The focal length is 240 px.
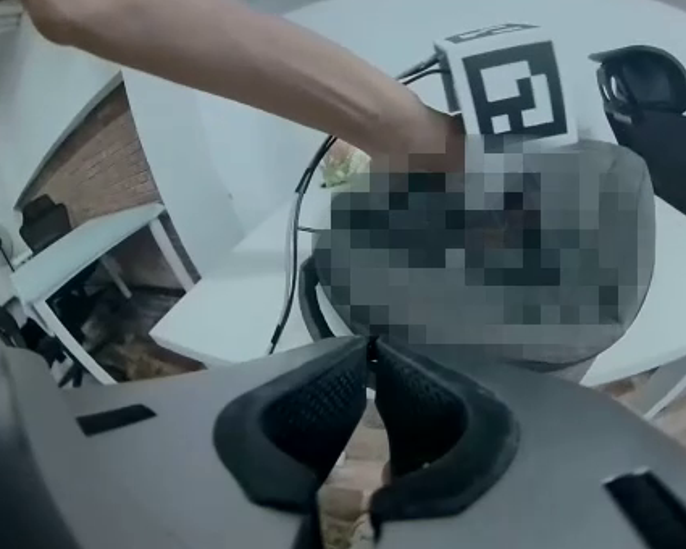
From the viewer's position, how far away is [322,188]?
2.066 ft

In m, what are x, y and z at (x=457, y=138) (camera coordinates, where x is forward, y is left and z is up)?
(0.127, -0.072, 0.084)

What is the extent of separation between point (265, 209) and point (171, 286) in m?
1.29

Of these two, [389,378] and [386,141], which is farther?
[386,141]

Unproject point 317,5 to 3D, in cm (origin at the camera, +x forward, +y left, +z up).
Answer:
(49.3, 11.9, 83.9)

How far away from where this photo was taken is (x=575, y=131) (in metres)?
0.08

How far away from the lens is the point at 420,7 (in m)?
0.43

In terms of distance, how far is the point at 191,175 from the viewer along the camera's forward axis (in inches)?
32.31

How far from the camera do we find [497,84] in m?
0.08

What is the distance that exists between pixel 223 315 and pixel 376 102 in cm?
29.4

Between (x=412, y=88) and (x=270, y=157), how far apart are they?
0.60 metres

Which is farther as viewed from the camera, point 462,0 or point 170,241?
point 170,241

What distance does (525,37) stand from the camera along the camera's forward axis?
0.207ft

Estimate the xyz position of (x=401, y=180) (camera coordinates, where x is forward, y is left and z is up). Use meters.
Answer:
(0.160, -0.041, 0.066)

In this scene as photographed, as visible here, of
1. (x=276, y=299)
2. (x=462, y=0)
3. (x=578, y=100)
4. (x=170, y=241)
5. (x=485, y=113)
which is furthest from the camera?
(x=170, y=241)

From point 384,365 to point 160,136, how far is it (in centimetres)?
111.6

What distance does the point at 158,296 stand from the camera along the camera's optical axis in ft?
6.19

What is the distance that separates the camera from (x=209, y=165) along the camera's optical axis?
2.529ft

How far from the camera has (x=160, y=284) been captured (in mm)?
1809

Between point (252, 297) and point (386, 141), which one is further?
point (252, 297)

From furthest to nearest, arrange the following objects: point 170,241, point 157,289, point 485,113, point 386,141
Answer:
point 157,289
point 170,241
point 386,141
point 485,113

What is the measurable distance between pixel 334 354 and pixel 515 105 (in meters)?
0.15

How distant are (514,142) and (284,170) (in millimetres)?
948
